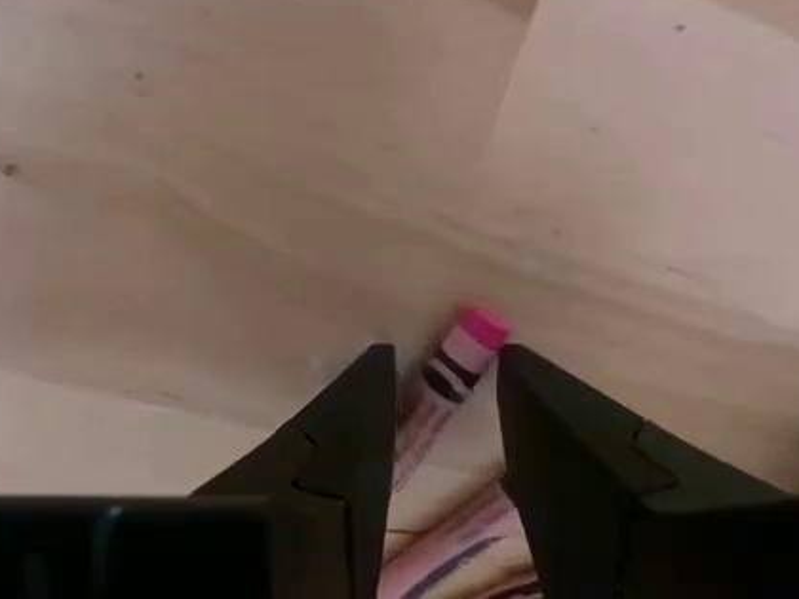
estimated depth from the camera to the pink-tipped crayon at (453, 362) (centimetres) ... 10.8
